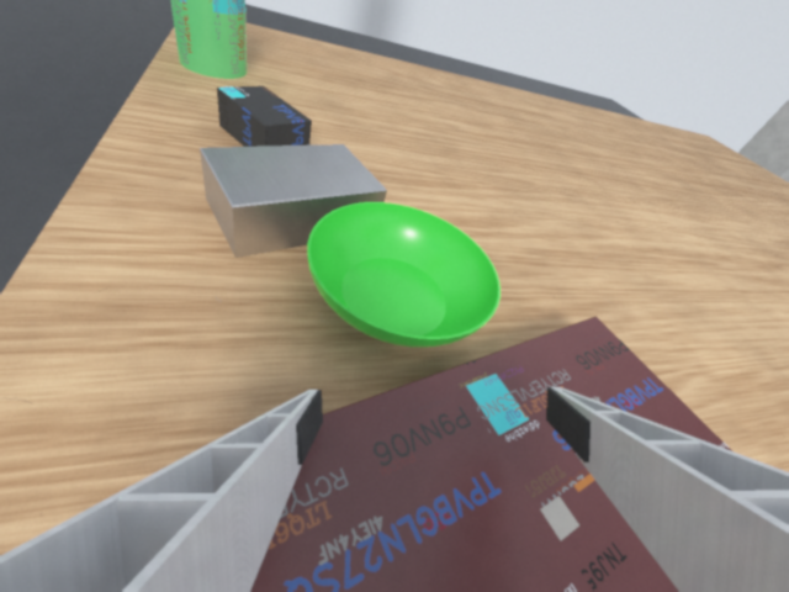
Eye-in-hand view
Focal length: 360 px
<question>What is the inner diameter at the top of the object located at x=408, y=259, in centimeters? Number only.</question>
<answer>10.2</answer>
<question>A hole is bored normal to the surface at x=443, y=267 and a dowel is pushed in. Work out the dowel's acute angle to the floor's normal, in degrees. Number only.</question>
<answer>42</answer>
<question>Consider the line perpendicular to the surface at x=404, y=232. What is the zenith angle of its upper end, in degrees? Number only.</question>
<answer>52</answer>
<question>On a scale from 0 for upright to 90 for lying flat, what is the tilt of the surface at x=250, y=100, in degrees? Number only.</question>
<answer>90</answer>
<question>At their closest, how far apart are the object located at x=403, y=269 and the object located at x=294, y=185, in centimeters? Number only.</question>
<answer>0.6</answer>
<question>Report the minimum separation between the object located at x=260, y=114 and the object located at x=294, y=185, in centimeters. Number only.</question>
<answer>3.7</answer>
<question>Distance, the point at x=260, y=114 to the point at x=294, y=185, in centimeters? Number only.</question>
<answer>10.3</answer>
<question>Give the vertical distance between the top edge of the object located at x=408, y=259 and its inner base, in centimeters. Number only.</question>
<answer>2.7</answer>
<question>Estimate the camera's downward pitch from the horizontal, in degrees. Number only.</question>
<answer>44</answer>
